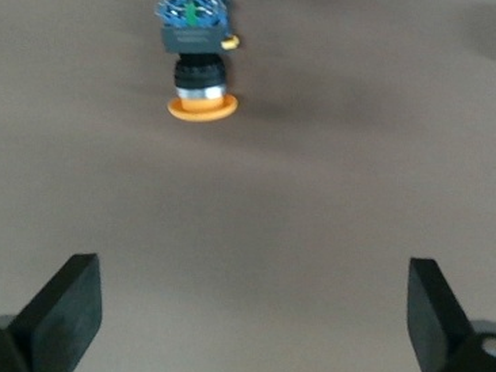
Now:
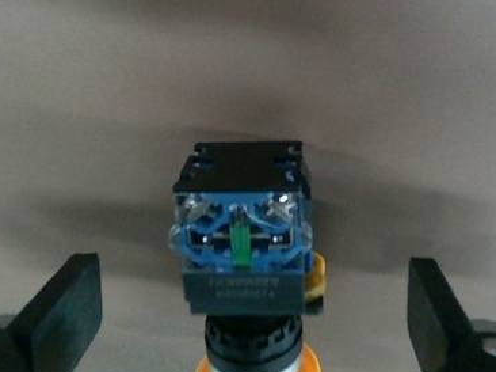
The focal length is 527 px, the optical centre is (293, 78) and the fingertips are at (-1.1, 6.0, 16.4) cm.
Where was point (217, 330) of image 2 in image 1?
[179, 65]
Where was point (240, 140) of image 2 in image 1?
out of view
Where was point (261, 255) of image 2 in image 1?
[200, 19]
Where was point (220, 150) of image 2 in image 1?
out of view
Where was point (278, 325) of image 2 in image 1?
[210, 62]
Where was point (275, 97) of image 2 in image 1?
out of view
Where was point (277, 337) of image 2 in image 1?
[210, 69]
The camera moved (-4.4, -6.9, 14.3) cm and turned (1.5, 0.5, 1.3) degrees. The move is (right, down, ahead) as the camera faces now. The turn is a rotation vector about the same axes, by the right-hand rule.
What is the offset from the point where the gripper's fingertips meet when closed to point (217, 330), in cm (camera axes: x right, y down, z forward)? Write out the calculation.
In image 1: (179, 65)
Lens distortion: small
With the camera's turn undone = (179, 65) rotated by (-1.5, -0.5, -1.3) degrees = (174, 81)
Parallax in y = 81 - 330 = -249 px
Pixels from centre = 81 - 78 = 3 px
Depth = (focal length × move down - pixels from centre × move ahead) / parallax = (527 × (-6.9) - 3 × 14.3) / (-249) = (-3636.3 - 42.9) / (-249) = -3679.2 / (-249) = 14.8 cm
Right of the camera = (x - centre x) × depth / focal length = (217 - 293) × 14.8 / 527 = -2.1 cm
Down from the camera = (y - centre y) × depth / focal length = (330 - 78) × 14.8 / 527 = 7.1 cm
From the fingertips = (right, down, depth) - fingertips = (-2.1, 7.1, 14.8) - (-1.1, 6.0, 16.4) = (-1.0, 1.1, -1.6) cm
Would closing now pinch that exact spot? yes
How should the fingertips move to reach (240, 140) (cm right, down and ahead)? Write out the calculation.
In image 1: out of view, so can't triangulate
Depth ≈ 15.4 cm
Right of the camera = (x - centre x) × depth / focal length = (240 - 293) × 15.4 / 527 = -1.5 cm
Down from the camera = (y - centre y) × depth / focal length = (140 - 78) × 15.4 / 527 = 1.8 cm
From the fingertips = (right, down, depth) - fingertips = (-1.5, 1.8, 15.4) - (-1.1, 6.0, 16.4) = (-0.4, -4.2, -1.0) cm
Would closing now pinch that exact spot? no
